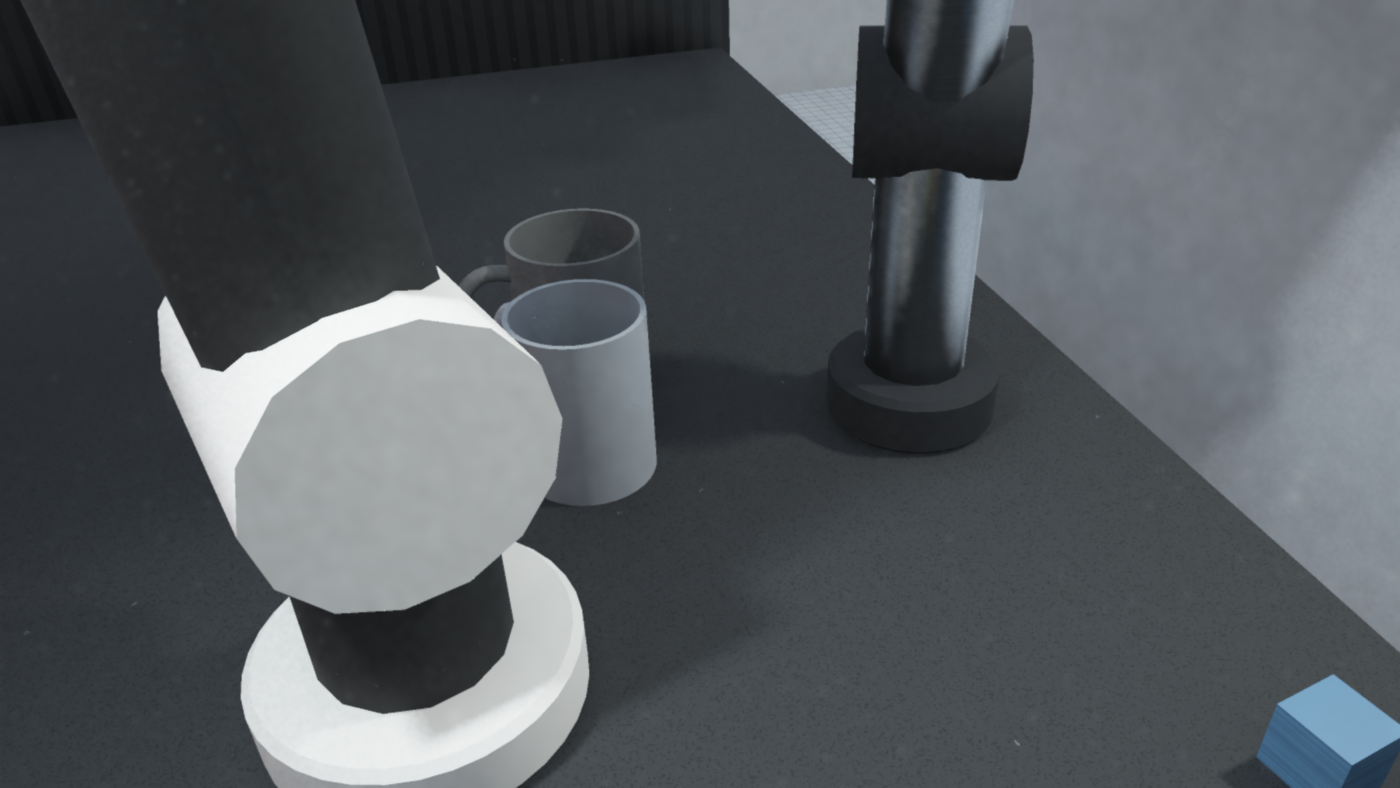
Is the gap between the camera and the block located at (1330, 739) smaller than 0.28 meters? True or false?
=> false
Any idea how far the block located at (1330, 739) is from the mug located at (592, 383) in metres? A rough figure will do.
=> I get 0.34 meters.
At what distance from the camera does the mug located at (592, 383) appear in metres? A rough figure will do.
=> Maybe 0.52 meters.
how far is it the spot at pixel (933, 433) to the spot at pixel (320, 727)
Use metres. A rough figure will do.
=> Just about 0.35 meters.
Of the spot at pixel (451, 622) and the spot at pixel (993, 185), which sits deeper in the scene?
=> The spot at pixel (993, 185), it's more distant.
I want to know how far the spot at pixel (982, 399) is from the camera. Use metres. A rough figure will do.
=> 0.59 meters from the camera.
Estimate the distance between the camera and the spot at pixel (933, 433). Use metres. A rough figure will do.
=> Close to 0.58 meters.
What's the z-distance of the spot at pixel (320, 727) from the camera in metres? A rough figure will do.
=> Somewhere near 0.40 meters.
